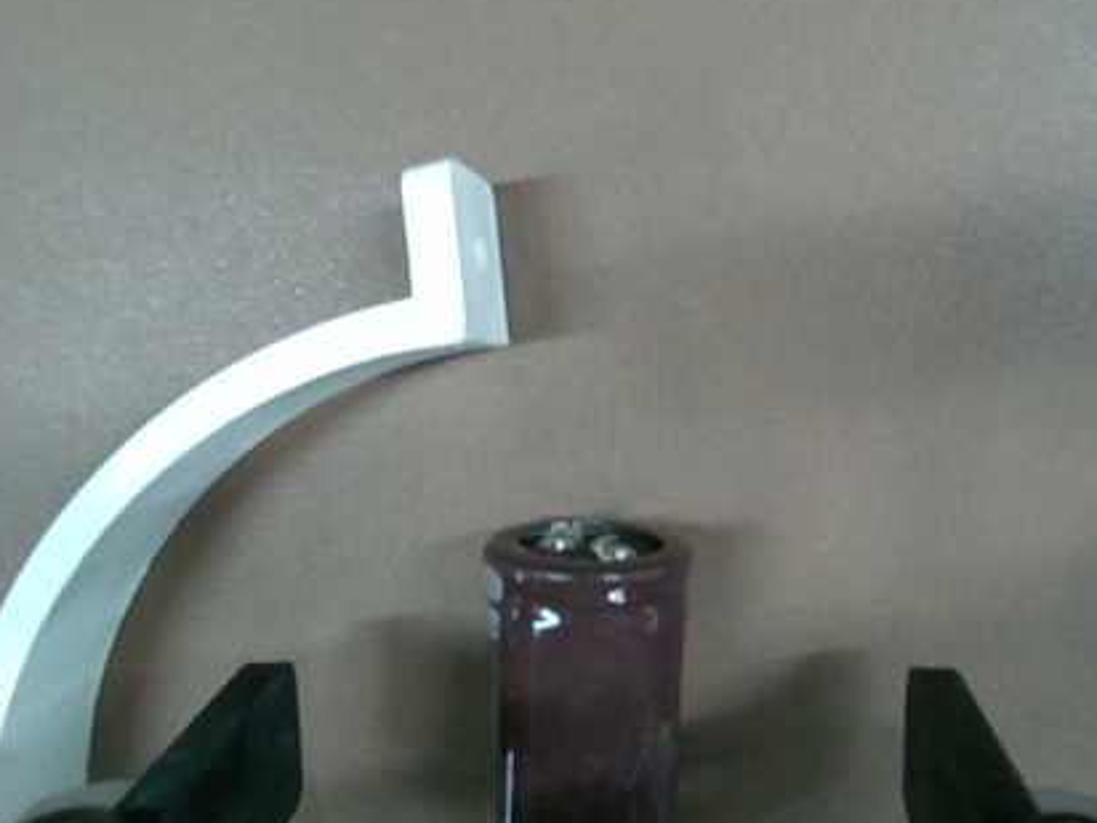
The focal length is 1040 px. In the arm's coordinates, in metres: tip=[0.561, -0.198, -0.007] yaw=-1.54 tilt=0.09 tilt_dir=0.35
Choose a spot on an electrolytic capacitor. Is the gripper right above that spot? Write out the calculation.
Electrolytic capacitor: at (584, 696)
Where the gripper would land: (601, 723)
Gap right in the picture ≈ 0.000 m
Gap up in the picture ≈ 0.013 m
Picture right, in the arm's axes = (cos(yaw), sin(yaw)) = (cos(-1.54), sin(-1.54)) = (0.031, -1.000)
Picture up, in the arm's axes = (-sin(yaw), cos(yaw)) = (1.000, 0.031)
Move = gap right × picture right + gap up × picture up = 0.000 × (0.031, -1.000) + 0.013 × (1.000, 0.031) = (0.013, 0.000) m
Goal = tip + move = (0.561, -0.198) + (0.013, 0.000) = (0.574, -0.198) m
Length of the move = √(0.013² + 0.000²) = 0.013 m
Lined up (within 0.02 m)? 0.013 < 0.02, so yes
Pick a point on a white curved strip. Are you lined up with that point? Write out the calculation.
White curved strip: at (163, 464)
Where the gripper would land: (601, 723)
Gap right in the picture ≈ -0.057 m
Gap up in the picture ≈ 0.046 m
Picture right, in the arm's axes = (cos(yaw), sin(yaw)) = (cos(-1.54), sin(-1.54)) = (0.031, -1.000)
Picture up, in the arm's axes = (-sin(yaw), cos(yaw)) = (1.000, 0.031)
Move = gap right × picture right + gap up × picture up = -0.057 × (0.031, -1.000) + 0.046 × (1.000, 0.031) = (0.044, 0.058) m
Goal = tip + move = (0.561, -0.198) + (0.044, 0.058) = (0.605, -0.140) m
Length of the move = √(0.044² + 0.058²) = 0.073 m
Lined up (within 0.02 m)? 0.073 ≥ 0.02, so no
